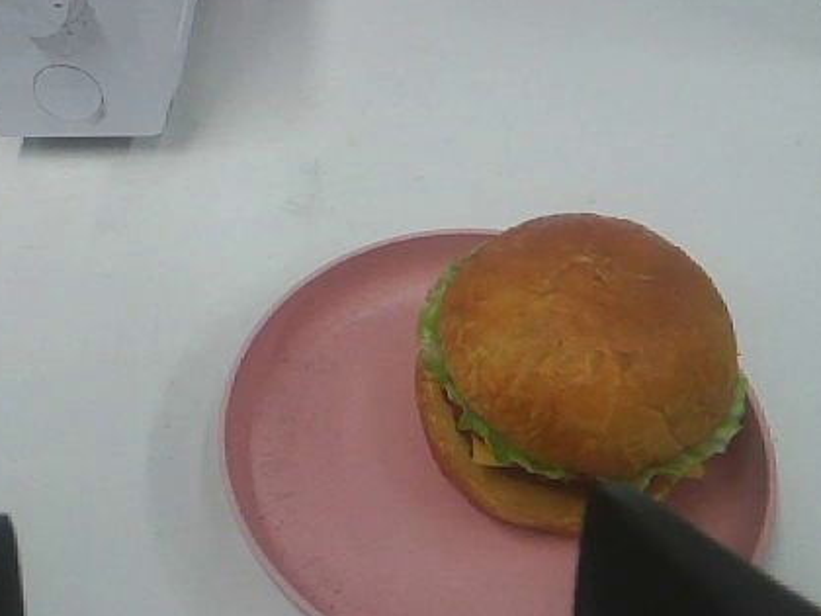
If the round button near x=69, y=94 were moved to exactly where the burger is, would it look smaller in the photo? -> no
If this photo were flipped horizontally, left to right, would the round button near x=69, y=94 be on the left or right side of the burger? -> right
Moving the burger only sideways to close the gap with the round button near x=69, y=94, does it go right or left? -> left
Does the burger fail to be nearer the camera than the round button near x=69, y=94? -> no
